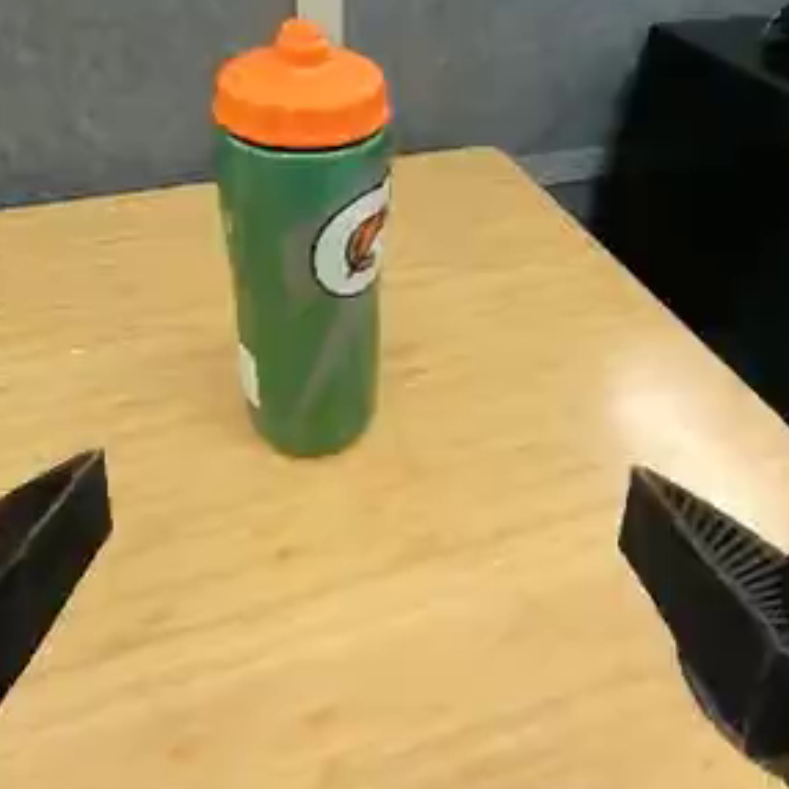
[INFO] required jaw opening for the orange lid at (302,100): 0.06m.
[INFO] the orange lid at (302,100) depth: 0.25m.
